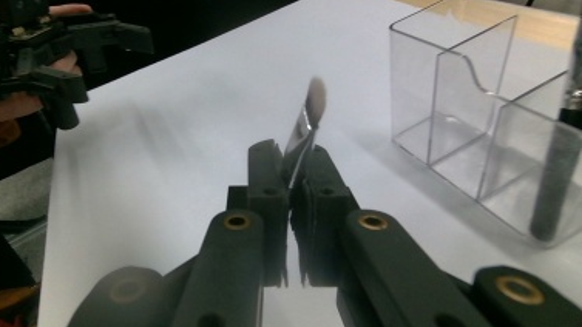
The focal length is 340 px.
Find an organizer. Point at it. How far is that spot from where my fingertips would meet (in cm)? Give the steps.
Where the fingertips would meet: pixel (280, 166), depth ~ 11.2 cm
Organizer: pixel (476, 125), depth ~ 18.8 cm
Ahead = object depth - fingertip depth = 18.8 - 11.2 = 7.6 cm
Right of the fingertips ~ 11.6 cm
Down from the fingertips ~ -1.9 cm
Distance = sqrt(ahead**2 + right**2 + down**2) = sqrt(7.6**2 + 11.6**2 + (-1.9)**2) = 14.0 cm
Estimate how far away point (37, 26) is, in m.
0.301
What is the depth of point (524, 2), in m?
1.601
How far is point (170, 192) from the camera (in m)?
0.307
